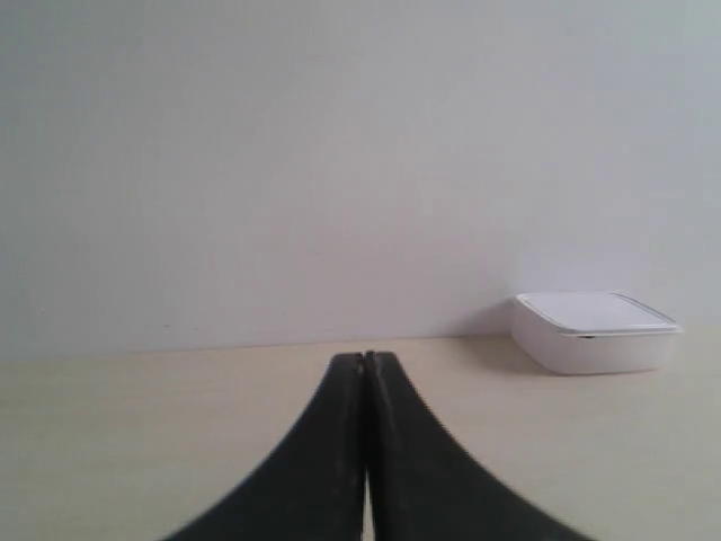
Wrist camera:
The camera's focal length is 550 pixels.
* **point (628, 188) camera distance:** 30 inches
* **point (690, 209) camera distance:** 32 inches
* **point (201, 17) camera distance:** 23 inches
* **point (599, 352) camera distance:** 27 inches
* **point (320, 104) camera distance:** 25 inches
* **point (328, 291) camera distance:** 28 inches
